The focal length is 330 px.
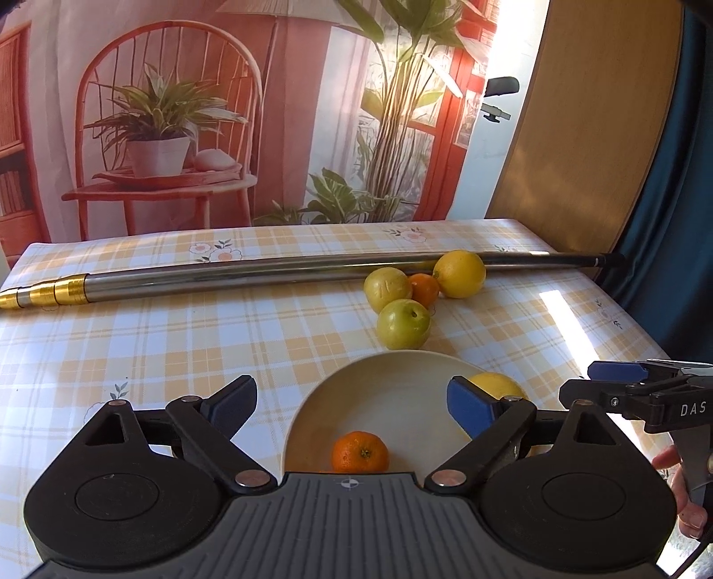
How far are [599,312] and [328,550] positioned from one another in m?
0.54

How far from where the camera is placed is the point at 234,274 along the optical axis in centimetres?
31.1

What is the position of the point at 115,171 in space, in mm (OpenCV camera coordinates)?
(-500, -275, 539)

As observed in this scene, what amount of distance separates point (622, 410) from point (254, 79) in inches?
28.01

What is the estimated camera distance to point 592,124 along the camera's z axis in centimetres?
47.6

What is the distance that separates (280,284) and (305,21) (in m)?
0.53

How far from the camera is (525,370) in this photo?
0.30m

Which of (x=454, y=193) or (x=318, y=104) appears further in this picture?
(x=454, y=193)

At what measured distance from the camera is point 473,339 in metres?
0.33

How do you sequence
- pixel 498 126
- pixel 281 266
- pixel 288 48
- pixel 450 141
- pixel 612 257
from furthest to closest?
1. pixel 498 126
2. pixel 450 141
3. pixel 612 257
4. pixel 288 48
5. pixel 281 266

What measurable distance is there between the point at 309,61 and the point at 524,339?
0.61 metres

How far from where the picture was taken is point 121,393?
8.16 inches

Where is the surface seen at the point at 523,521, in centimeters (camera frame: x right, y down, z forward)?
(3.0, 3.8, 4.2)

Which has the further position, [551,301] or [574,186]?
[574,186]

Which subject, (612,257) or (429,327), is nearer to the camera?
(429,327)

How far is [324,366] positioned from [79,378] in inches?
8.44

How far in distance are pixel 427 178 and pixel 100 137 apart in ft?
2.47

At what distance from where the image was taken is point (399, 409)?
241 millimetres

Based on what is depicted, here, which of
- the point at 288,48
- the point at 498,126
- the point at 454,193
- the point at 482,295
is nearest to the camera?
the point at 482,295

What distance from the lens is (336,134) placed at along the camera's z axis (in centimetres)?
65.1

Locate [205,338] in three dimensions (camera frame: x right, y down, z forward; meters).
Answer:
(-0.125, 0.032, 0.268)

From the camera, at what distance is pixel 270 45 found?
1.577ft

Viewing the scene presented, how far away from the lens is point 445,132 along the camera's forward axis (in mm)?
697
